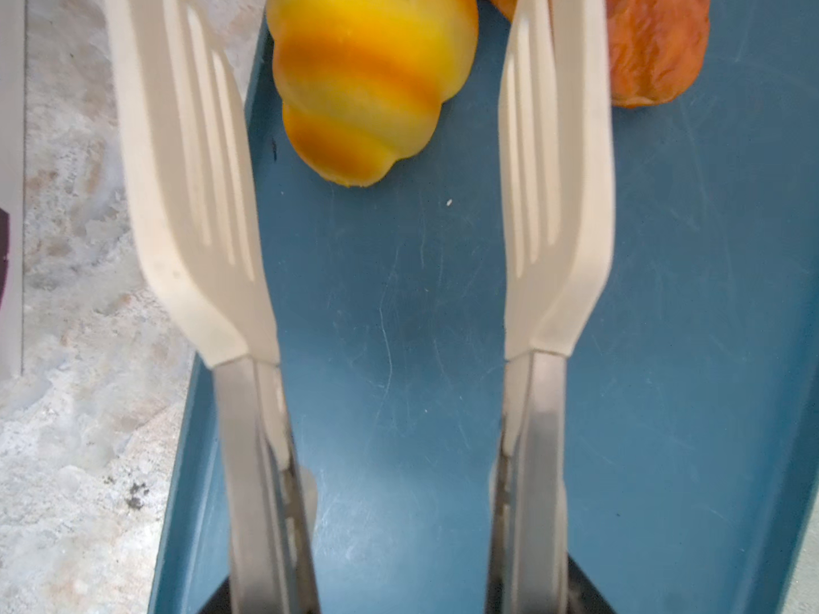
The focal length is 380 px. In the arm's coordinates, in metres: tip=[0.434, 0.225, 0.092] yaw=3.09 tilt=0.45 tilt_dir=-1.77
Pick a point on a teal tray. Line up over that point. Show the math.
Teal tray: at (761, 176)
Spot straight below the gripper: (382, 438)
Offset right in the picture ≈ 0.165 m
Offset up in the picture ≈ 0.104 m
Picture right, in the arm's axes = (cos(yaw), sin(yaw)) = (cos(3.09), sin(3.09)) = (-0.999, 0.052)
Picture up, in the arm's axes = (-sin(yaw), cos(yaw)) = (-0.052, -0.999)
Move = offset right * picture right + offset up * picture up = 0.165 * (-0.999, 0.052) + 0.104 * (-0.052, -0.999) = (-0.170, -0.095) m
New position = tip + move = (0.434, 0.225) + (-0.170, -0.095) = (0.264, 0.130) m
Distance to move = sqrt((-0.170)^2 + (-0.095)^2) = 0.195 m
Lined up before the move (within 0.02 m)? 0.195 >= 0.02, so no
